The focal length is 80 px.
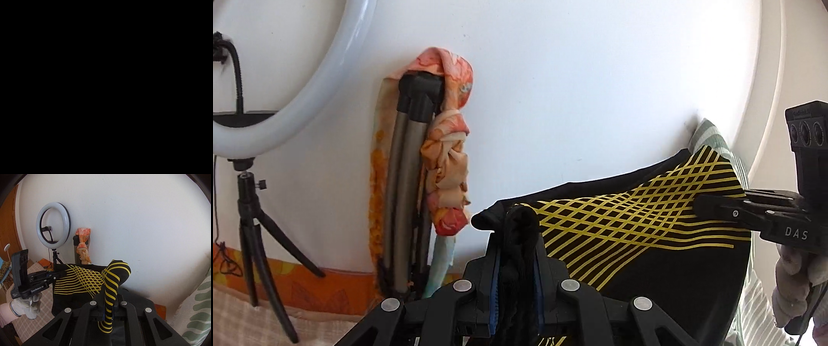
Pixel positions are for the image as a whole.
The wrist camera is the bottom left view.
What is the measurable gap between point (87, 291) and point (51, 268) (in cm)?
59.2

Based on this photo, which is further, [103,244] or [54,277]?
[103,244]

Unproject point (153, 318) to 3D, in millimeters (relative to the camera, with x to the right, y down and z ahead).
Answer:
(42, 47, 51)

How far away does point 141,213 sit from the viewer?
0.642 feet

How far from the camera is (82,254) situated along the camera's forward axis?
1.007ft

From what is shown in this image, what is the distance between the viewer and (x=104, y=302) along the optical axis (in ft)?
0.28

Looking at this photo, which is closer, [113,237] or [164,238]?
[164,238]

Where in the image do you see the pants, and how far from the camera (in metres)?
(82, 279), 0.198 metres

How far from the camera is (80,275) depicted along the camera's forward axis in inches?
8.00

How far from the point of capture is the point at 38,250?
2.253 ft

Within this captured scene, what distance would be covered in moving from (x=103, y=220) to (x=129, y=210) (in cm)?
10.1

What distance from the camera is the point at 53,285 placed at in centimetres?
20.5

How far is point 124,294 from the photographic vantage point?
35.3cm

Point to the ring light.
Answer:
(38, 227)

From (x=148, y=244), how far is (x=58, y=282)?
31.4cm

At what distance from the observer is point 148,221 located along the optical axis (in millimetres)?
204

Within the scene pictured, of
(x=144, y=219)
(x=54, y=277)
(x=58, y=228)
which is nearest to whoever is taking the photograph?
(x=54, y=277)

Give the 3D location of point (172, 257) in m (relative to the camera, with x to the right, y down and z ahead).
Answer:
(0.240, -0.031, 0.220)

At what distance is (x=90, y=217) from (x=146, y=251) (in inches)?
9.79
